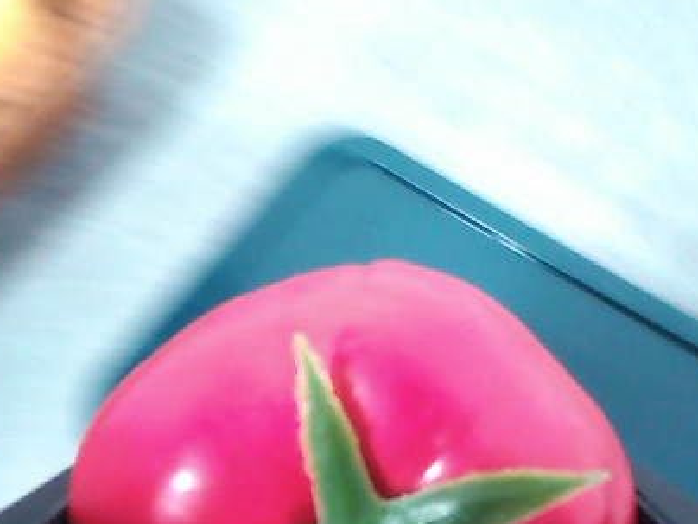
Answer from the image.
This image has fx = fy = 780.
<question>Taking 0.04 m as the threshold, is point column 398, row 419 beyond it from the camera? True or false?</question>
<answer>true</answer>
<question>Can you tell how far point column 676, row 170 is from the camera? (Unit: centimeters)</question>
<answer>It's 32.3 cm away.</answer>
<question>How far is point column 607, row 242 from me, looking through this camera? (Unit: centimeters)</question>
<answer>31.0 cm from the camera.</answer>
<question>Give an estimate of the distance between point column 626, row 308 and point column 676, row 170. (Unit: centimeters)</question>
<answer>Estimated: 7.0 cm.</answer>
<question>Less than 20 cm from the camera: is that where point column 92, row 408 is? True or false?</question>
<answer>false</answer>
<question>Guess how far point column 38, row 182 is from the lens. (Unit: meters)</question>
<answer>The depth is 0.334 m.</answer>
